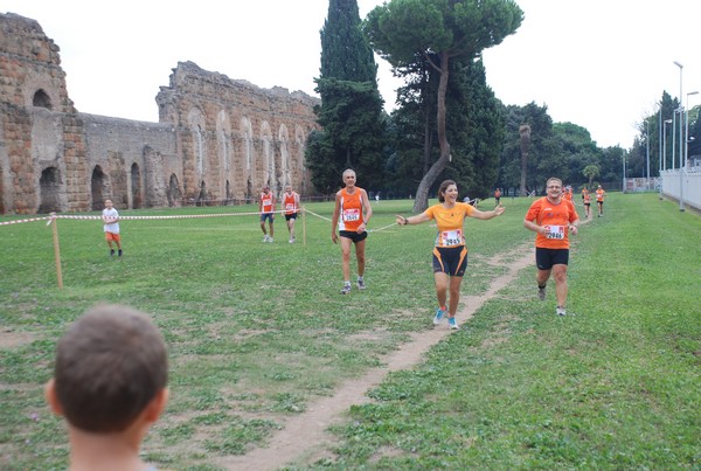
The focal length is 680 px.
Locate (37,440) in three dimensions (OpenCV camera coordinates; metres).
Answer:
(-2.10, 1.37, 4.56)

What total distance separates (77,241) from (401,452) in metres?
18.2

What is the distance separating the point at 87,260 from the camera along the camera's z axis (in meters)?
15.6

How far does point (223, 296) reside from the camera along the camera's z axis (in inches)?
424

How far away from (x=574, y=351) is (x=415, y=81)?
124ft

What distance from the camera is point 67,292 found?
11.0 metres

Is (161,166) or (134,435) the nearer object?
(134,435)

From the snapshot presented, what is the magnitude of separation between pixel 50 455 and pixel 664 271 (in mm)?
12431

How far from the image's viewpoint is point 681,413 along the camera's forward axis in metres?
5.07

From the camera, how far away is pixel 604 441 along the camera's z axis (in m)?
4.51

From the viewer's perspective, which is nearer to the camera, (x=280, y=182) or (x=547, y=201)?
(x=547, y=201)

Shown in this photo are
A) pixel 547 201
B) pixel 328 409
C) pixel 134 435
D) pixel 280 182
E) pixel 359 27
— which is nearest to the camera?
pixel 134 435

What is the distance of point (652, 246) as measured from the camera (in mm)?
19047

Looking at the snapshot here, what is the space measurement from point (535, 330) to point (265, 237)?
44.0ft

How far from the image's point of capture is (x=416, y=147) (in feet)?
143

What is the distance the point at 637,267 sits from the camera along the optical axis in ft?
47.0

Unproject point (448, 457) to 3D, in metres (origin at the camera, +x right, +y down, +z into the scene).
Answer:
(0.61, 1.38, 4.23)

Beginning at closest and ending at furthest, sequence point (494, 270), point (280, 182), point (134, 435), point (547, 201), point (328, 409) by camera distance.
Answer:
point (134, 435), point (328, 409), point (547, 201), point (494, 270), point (280, 182)

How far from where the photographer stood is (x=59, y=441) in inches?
179

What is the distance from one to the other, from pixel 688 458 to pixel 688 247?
16500 mm

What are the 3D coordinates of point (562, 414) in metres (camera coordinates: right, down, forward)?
(1.57, 1.33, 5.04)

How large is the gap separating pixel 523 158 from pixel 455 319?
70252 mm

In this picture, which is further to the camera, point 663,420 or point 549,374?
point 549,374
